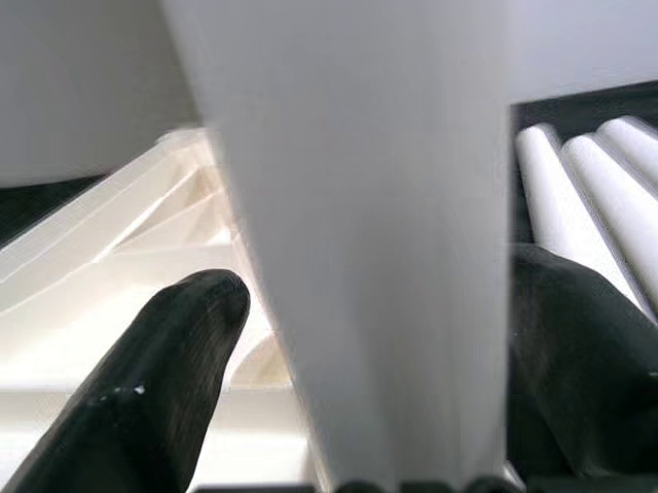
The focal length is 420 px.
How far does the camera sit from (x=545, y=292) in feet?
0.24

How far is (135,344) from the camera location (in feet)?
0.22

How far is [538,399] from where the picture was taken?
7.5 centimetres

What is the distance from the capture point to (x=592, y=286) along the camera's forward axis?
7.1cm

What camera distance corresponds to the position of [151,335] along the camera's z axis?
67 millimetres

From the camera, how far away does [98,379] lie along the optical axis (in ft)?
0.20

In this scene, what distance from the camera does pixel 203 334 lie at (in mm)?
75
